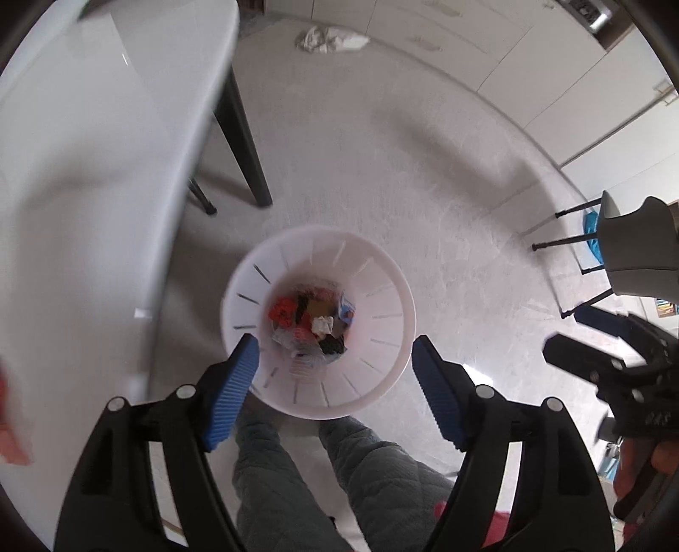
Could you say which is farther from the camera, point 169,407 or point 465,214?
point 465,214

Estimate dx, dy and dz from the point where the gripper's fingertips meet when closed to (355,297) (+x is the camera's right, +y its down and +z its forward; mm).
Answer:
(44, 4, 373)

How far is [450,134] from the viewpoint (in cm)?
105.7

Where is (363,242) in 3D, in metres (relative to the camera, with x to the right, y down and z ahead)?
(0.047, -0.054, 0.403)

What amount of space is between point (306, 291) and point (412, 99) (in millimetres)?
1176

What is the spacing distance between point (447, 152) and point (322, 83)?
0.68 meters

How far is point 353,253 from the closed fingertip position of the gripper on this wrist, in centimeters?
31.6

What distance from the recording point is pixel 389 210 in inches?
36.78

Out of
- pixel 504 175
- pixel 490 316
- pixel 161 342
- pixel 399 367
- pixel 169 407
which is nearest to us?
pixel 169 407

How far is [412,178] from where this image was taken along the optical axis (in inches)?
38.35

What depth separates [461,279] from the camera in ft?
3.08

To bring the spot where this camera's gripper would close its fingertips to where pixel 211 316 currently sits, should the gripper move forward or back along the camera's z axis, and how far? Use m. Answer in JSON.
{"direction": "forward", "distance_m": 0.665}

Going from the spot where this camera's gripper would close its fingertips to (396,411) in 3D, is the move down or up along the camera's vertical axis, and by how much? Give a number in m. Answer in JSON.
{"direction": "down", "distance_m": 0.439}

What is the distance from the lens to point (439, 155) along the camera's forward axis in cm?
102.1

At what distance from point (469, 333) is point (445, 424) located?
981 millimetres

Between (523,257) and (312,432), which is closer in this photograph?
(312,432)

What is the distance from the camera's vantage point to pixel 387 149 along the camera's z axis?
98.0cm

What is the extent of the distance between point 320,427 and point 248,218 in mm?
758

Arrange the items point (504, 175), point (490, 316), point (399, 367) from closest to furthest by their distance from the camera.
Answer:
1. point (399, 367)
2. point (490, 316)
3. point (504, 175)

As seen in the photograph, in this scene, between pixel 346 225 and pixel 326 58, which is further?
pixel 326 58

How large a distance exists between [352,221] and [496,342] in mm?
778

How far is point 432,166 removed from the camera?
1.00m

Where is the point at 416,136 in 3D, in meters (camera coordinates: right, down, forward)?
(0.378, -0.640, 1.019)

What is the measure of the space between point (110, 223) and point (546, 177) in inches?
75.75

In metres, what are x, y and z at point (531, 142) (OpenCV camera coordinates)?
(1.319, -0.904, 1.195)

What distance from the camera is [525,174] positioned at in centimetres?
111.7

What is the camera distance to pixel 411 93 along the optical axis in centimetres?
107.0
